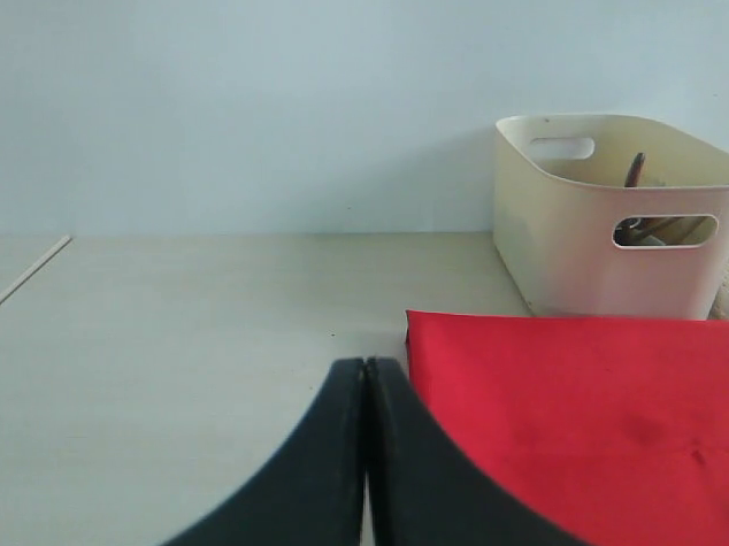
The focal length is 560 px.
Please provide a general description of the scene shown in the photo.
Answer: A pale, mostly bare surface extends to a plain, light-coloured wall. On the right, a cream container holding some items stands behind a piece of fabric. Dark gripper fingers extend into view from the bottom edge.
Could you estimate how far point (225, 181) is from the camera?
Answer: 65.1 cm
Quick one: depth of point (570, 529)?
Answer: 31.8 cm
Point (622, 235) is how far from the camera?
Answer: 44.8 cm
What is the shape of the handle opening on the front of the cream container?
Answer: An elongated, rounded rectangle
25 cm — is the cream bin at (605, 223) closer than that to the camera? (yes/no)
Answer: no
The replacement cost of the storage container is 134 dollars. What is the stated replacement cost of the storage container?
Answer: The stated replacement cost is 134 dollars.
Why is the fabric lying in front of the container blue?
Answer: The fabric is red, not blue.
